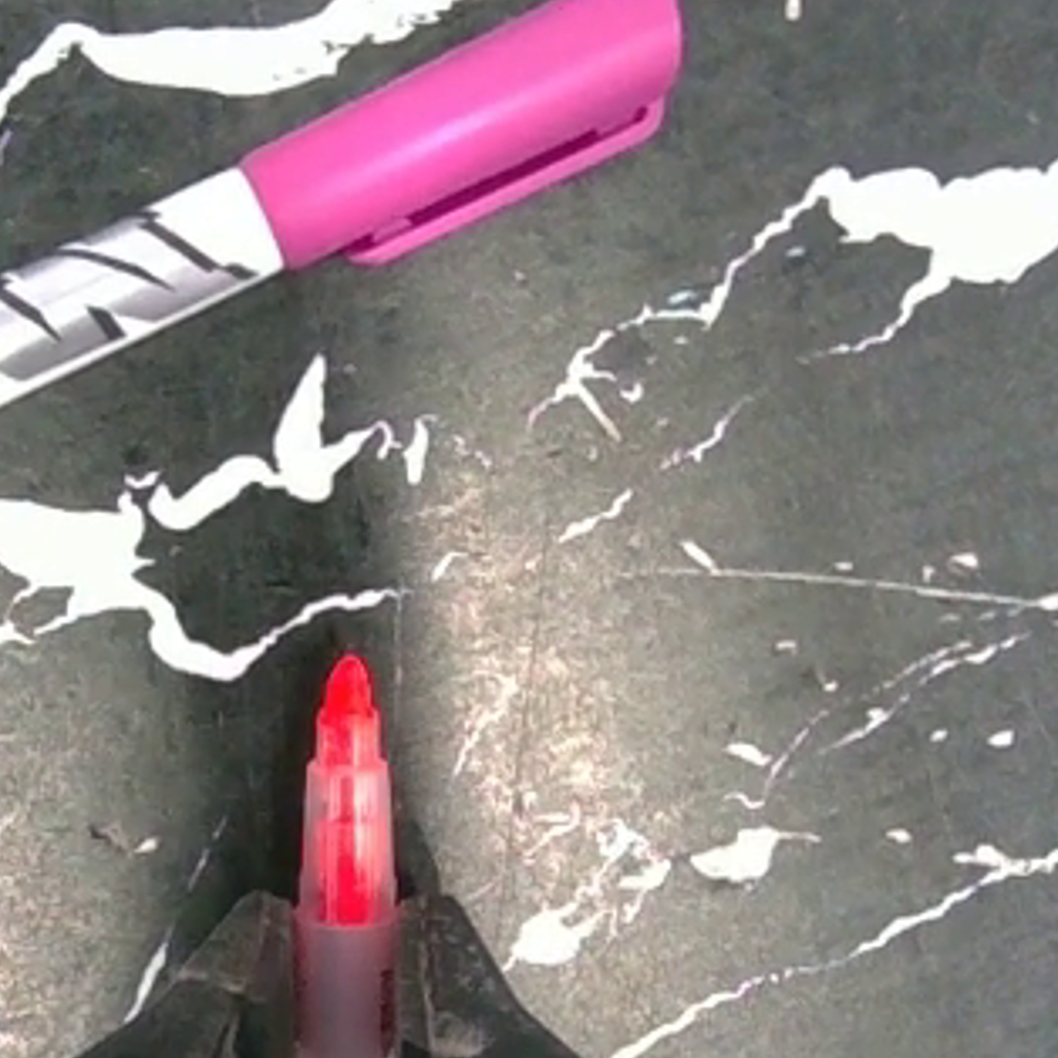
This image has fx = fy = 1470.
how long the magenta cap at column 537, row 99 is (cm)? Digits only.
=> 4.1
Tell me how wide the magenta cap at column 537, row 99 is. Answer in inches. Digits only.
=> 0.6
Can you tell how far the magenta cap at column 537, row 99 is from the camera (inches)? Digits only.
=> 5.1
